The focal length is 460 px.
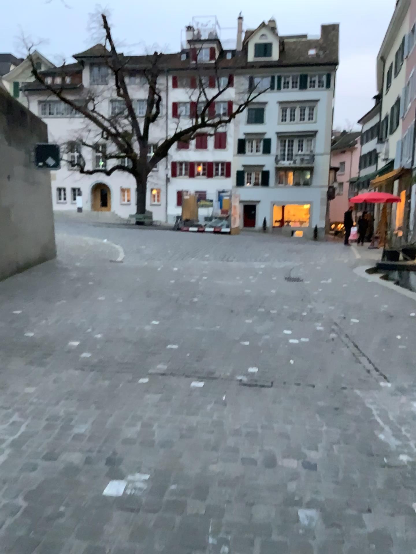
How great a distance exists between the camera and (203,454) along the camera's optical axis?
8.22 ft

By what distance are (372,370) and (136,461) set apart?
2498 mm

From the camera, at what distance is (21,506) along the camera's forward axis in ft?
6.57

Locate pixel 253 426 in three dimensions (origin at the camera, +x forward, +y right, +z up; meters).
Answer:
(2.88, 0.29, -0.97)

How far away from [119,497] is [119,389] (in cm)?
130

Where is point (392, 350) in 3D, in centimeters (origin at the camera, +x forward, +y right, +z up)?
(469, 187, -81)

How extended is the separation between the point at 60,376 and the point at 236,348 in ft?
5.66

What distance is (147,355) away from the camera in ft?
13.8

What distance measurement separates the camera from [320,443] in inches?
107

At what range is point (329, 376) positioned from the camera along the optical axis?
388cm

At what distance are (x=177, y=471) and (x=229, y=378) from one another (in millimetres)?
1433

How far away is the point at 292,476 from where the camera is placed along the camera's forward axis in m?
2.36

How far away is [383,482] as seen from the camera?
2346 millimetres

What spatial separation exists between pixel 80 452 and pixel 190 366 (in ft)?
5.34

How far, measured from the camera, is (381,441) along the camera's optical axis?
9.12ft

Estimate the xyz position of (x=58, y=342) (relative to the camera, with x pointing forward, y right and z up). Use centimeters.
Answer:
(444, -142, -68)

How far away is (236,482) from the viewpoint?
227 centimetres
